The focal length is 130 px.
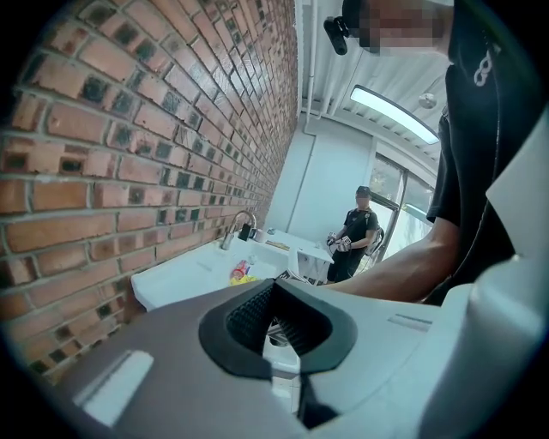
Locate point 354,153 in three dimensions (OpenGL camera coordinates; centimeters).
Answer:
(132.4, 104.9, -179.9)

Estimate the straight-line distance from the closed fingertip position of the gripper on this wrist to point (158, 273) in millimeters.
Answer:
449

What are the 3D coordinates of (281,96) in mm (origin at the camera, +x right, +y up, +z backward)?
(63, 953, -804)

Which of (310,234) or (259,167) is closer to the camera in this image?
(259,167)

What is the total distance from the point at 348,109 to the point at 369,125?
1.435ft

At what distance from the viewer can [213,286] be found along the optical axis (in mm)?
452

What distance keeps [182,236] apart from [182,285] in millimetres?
179

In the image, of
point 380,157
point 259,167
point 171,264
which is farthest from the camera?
point 380,157

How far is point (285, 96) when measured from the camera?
87.0 centimetres

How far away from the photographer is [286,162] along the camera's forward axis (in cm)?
197.8

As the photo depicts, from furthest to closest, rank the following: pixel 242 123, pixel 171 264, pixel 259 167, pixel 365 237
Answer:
pixel 365 237
pixel 259 167
pixel 242 123
pixel 171 264

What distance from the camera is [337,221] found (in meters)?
1.950

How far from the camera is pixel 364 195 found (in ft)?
4.578

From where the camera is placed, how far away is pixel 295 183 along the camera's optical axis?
199.3 centimetres

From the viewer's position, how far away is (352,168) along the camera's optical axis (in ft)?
6.007

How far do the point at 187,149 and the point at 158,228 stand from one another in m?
0.251

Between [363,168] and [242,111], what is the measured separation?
6.883 feet

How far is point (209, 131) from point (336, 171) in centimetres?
198.2

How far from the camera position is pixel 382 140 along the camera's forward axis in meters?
1.668

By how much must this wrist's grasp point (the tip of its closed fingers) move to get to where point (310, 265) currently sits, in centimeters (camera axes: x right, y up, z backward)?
(47.4, -57.6, -148.1)

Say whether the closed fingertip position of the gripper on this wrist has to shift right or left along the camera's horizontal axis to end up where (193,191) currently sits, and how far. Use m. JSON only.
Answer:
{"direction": "left", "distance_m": 0.294}

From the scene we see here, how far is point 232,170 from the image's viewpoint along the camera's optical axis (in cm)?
61.4

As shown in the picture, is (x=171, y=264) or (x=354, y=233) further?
(x=354, y=233)

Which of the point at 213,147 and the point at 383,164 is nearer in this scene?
the point at 213,147

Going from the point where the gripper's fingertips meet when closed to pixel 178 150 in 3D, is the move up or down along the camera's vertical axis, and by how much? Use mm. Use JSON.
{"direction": "up", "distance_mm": 240}

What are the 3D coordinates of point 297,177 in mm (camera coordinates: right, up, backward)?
(370, 633, -1982)

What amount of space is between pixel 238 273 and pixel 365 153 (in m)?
2.468
